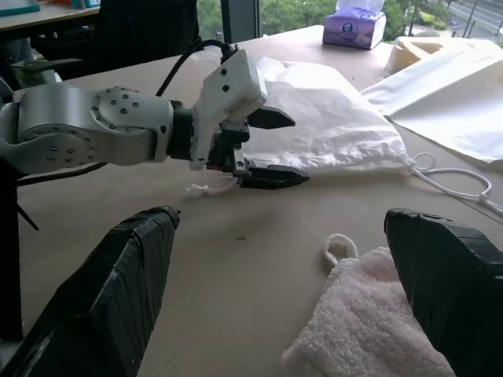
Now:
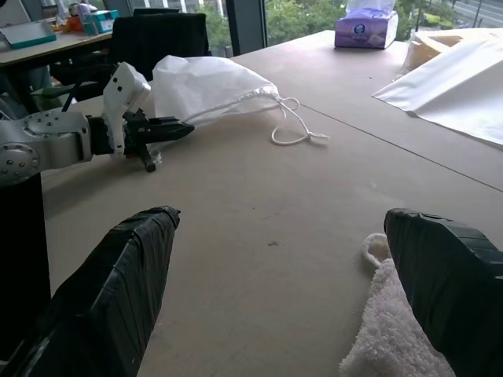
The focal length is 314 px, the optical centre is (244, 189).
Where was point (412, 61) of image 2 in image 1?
[393, 65]
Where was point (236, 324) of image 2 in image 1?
[197, 313]
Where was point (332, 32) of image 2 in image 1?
[321, 28]
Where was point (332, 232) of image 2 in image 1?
[297, 230]
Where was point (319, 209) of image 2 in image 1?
[287, 207]
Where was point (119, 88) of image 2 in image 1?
moved
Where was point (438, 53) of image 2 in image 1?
[419, 59]
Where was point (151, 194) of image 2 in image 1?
[127, 182]
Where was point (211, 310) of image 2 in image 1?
[176, 299]
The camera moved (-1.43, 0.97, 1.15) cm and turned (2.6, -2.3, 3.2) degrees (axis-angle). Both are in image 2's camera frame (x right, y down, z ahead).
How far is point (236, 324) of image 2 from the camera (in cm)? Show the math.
Same point in image 1: (197, 313)
Lens distortion: small
Without the rotation = (197, 313) rotated by (-2.6, 2.3, -3.2) degrees = (217, 331)
Disparity in x = 217 - 236 = -19 px
Pixels from centre = 217 - 244 = -27 px
Depth = (focal length · move right - pixels from centre · move ahead) / disparity = (314 · (-1.43) - (-27) · 1.15) / (-19) = (-449.02 - (-31.05)) / (-19) = -417.97 / (-19) = 22.0 cm
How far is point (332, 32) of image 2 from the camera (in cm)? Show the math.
Same point in image 1: (321, 28)
Lens distortion: small
Without the rotation = (321, 28) rotated by (-2.6, 2.3, -3.2) degrees = (324, 40)
Disparity in x = 324 - 332 = -8 px, too small to triangulate
Estimated depth ≈ 77.3 cm
